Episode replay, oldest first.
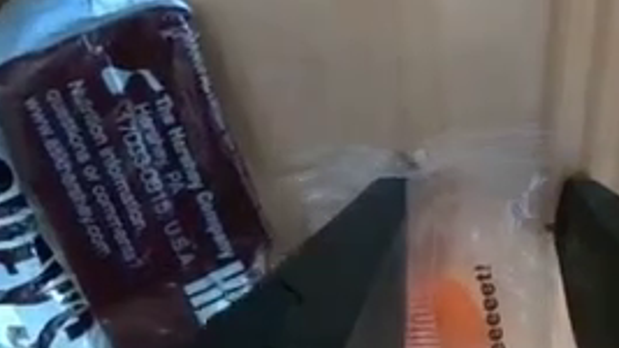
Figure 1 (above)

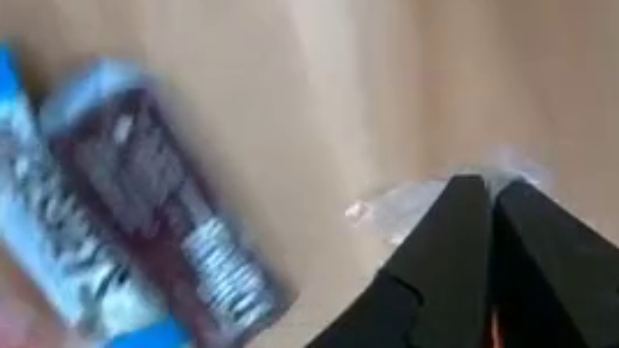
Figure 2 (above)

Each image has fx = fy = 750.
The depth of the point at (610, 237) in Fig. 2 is 7.6 inches.
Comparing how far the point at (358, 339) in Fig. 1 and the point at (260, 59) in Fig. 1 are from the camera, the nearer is the point at (358, 339) in Fig. 1.
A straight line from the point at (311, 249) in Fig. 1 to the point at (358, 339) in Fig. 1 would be 0.7 inches long.
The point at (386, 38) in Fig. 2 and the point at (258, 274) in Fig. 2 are 2.8 inches apart.
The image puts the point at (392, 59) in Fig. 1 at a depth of 4.0 inches.
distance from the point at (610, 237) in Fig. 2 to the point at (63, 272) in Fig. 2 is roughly 5.5 inches
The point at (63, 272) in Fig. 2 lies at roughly 8.0 inches from the camera.
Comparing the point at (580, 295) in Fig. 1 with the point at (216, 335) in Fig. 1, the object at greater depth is the point at (580, 295) in Fig. 1.
